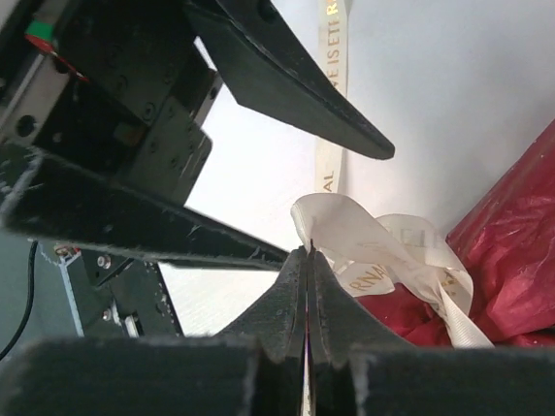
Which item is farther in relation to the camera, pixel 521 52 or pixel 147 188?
pixel 521 52

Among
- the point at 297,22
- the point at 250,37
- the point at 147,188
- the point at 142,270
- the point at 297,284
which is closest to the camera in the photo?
the point at 297,284

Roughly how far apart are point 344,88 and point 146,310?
269 mm

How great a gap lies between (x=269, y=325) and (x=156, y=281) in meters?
0.339

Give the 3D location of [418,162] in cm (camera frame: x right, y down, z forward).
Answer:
(9.6, -3.1, 27.6)

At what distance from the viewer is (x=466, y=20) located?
26.9 centimetres

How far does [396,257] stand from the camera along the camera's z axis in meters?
0.199

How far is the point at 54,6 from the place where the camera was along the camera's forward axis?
0.110 m

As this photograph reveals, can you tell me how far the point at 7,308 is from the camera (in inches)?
20.96

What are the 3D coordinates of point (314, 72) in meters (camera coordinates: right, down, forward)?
(0.014, -0.050, 0.154)

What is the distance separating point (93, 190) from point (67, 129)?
0.089 feet

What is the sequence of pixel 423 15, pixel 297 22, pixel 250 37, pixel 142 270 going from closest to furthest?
pixel 250 37 < pixel 423 15 < pixel 297 22 < pixel 142 270

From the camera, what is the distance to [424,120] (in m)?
0.277

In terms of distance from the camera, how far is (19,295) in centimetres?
52.0

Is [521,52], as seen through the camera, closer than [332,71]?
Yes

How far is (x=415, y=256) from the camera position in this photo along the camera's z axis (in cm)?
20.5

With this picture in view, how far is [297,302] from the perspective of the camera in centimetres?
9.7

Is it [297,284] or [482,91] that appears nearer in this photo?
[297,284]

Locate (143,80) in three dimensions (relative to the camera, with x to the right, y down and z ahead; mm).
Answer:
(-43, -41, 140)

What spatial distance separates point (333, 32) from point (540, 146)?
0.634 feet

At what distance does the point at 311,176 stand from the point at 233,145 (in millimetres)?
85

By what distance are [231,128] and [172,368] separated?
35.2cm

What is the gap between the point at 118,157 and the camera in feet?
0.498
